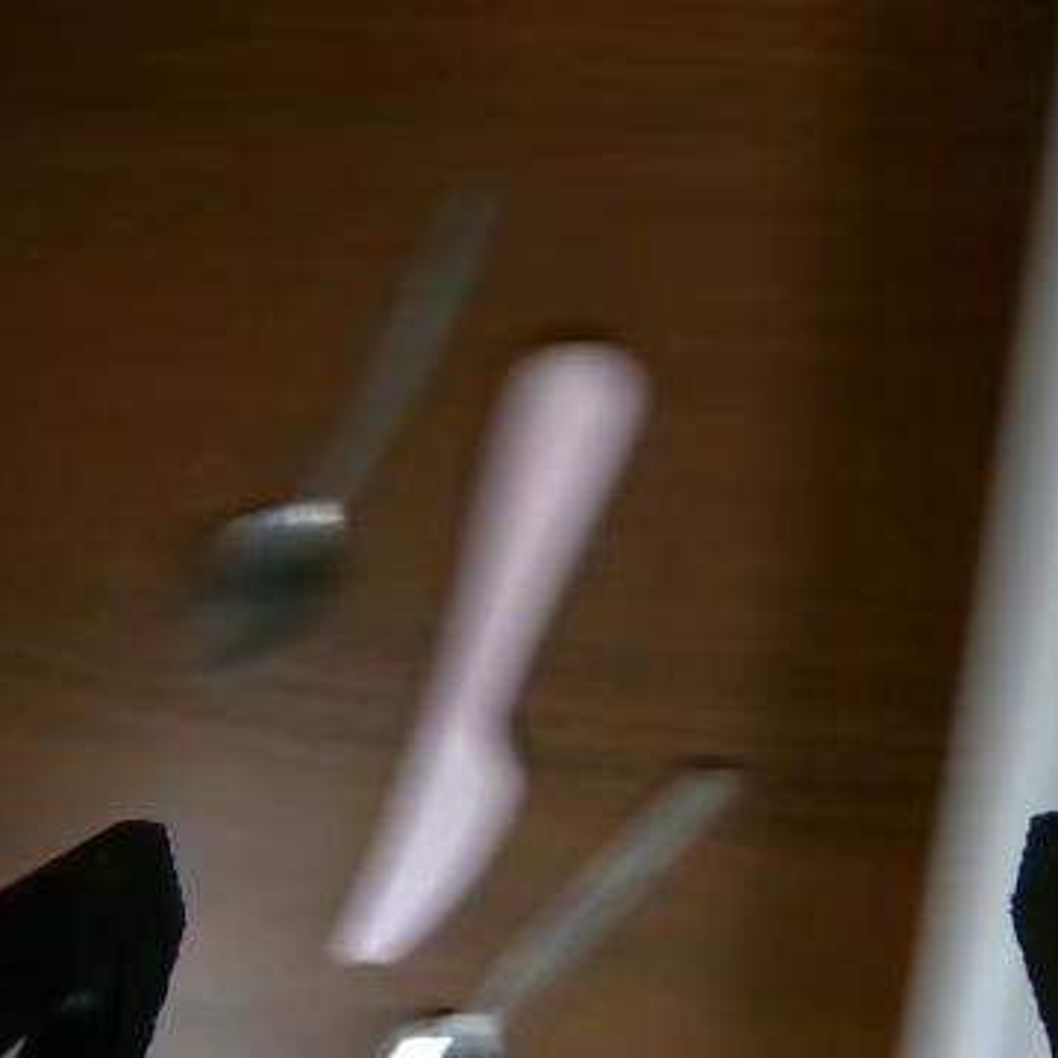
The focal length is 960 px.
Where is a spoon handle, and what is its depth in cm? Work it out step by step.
Pixel: (436, 289)
Edges: (336, 500), (483, 189)
Size in the image = sqrt((483 - 336)^2 + (500 - 189)^2) = 344 px
Real size: about 8.2 cm
Depth = focal length * real size / size in the image = 960 * 8.2 / 344 = 22.9 cm
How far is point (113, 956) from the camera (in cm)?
8.3
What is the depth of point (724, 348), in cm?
21.5
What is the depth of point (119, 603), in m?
0.253
